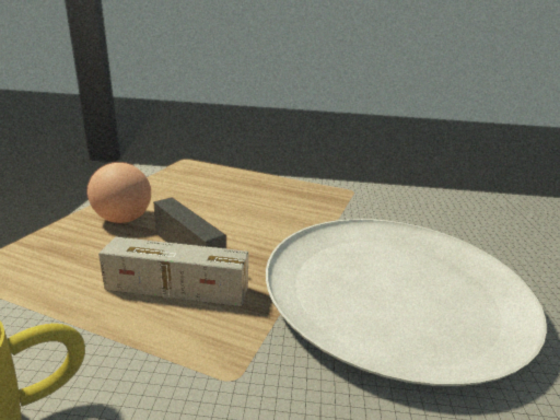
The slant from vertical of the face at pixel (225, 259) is 90 degrees.
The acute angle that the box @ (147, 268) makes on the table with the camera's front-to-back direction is 84 degrees.
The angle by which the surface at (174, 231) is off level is 90 degrees.
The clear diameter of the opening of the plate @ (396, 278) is 0.227 meters.
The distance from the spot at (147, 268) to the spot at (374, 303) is 0.193 meters.
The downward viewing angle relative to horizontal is 25 degrees.
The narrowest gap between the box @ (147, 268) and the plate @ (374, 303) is 0.015 meters.
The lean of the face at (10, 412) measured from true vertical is 5 degrees.
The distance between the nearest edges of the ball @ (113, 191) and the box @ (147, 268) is 0.076 meters.
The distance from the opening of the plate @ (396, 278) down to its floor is 0.014 meters.
